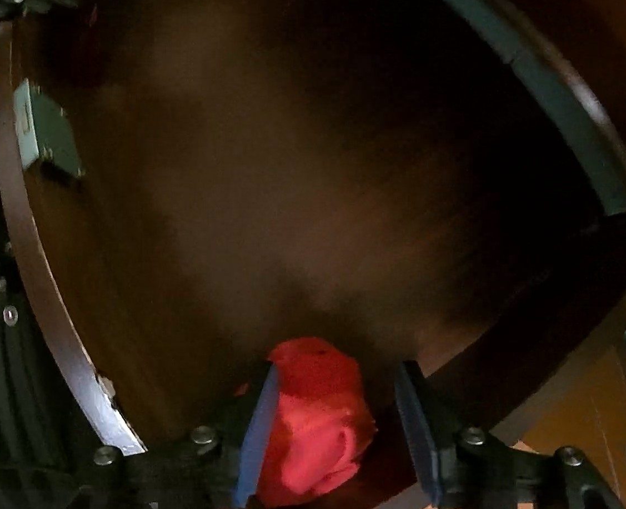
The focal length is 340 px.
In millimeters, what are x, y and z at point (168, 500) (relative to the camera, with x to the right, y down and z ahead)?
(-31, 49, 51)

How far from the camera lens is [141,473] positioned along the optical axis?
6.0 centimetres

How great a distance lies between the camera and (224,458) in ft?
0.222

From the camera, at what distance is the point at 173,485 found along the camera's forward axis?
5.7cm

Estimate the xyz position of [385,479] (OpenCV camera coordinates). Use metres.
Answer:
(0.024, 0.077, 0.098)

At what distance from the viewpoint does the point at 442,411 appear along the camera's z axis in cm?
8.3

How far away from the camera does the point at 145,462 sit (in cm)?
6.4

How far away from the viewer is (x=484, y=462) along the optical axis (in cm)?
6.0

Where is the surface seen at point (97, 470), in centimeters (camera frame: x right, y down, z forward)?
(-5.2, 4.9, 5.6)

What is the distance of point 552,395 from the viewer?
0.290ft

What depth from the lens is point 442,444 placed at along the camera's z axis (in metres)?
0.069

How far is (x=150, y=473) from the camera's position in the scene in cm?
6.0
